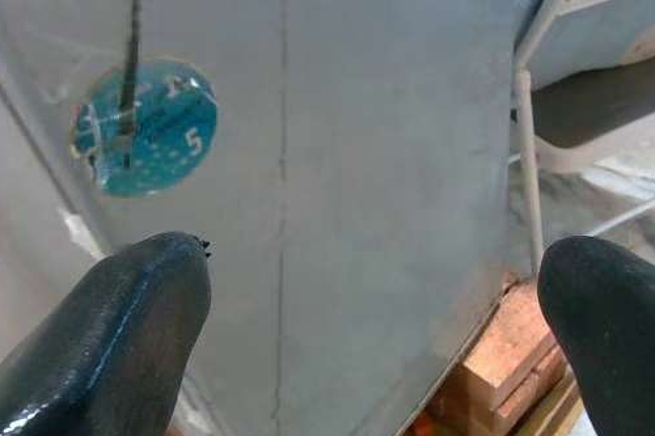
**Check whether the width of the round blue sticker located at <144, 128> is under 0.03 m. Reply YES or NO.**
NO

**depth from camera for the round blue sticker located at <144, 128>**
About 268 mm.

